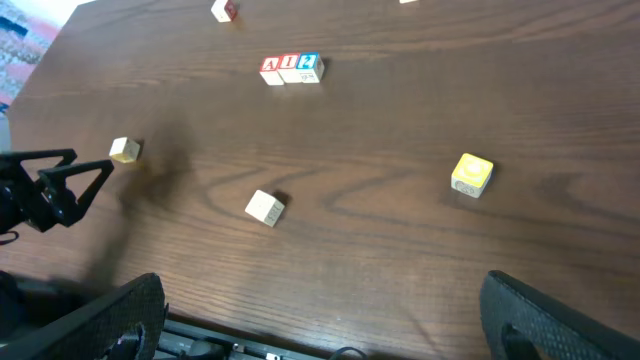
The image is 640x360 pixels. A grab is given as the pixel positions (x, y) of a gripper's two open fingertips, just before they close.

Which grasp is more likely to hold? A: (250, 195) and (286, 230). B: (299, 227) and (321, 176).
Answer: A

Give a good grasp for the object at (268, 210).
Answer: [[248, 227], [290, 194]]

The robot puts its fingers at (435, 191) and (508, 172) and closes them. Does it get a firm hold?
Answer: Yes

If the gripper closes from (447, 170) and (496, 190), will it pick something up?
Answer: Yes

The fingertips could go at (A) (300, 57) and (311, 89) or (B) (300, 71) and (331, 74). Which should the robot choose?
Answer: A

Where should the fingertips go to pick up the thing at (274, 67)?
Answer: [[313, 89], [325, 58]]

